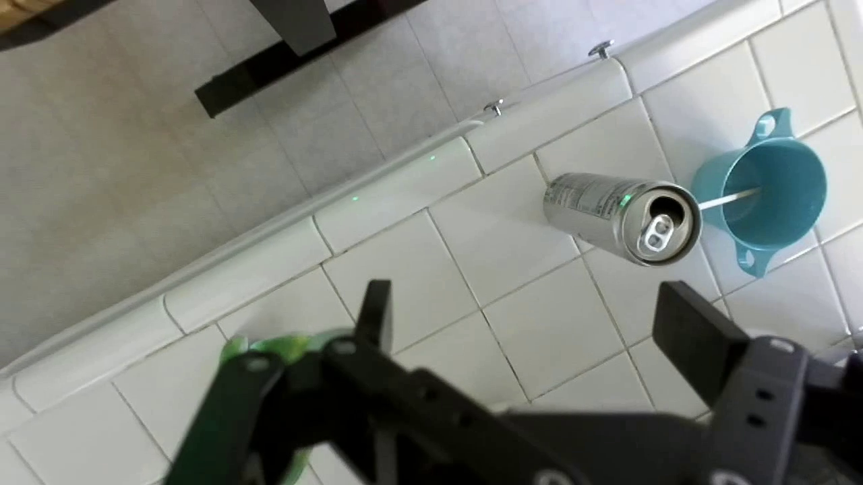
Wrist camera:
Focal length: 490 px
Of the tiled counter seen at [512, 229] and the can seen at [600, 209], the camera is closer to the can.
To grasp the can seen at [600, 209], the gripper must open about 2.2 inches.
distance from the can seen at [600, 209] to the blue cup seen at [782, 182] is roughly 8.7 inches
